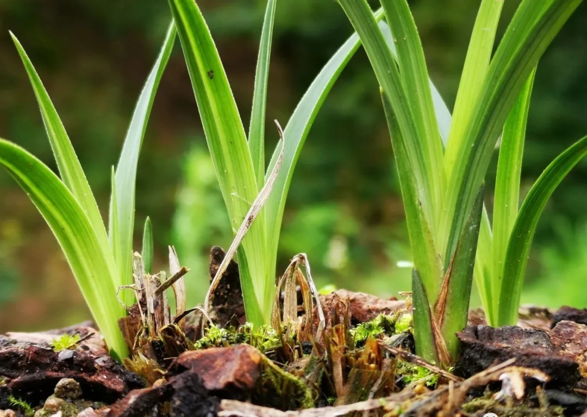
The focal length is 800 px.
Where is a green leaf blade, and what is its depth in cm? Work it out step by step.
Pixel: (302, 132)
Opposite edges: (274, 273), (380, 10)
Span in the image = √((380 − 274)² + (273 − 10)²) = 284 px
True span ≈ 12.7 cm
Depth = focal length × true span ÷ span in the image = 800 × 12.7 ÷ 284 = 35.8 cm
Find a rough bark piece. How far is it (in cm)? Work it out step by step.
Pixel: (518, 349)
Opposite edges: (459, 338), (578, 365)
Span in the image = √((578 − 459)² + (365 − 338)²) = 122 px
True span ≈ 4.5 cm
Depth = focal length × true span ÷ span in the image = 800 × 4.5 ÷ 122 = 29.5 cm
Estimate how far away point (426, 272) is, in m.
0.310
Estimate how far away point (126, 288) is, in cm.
35.2
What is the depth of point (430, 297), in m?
0.311
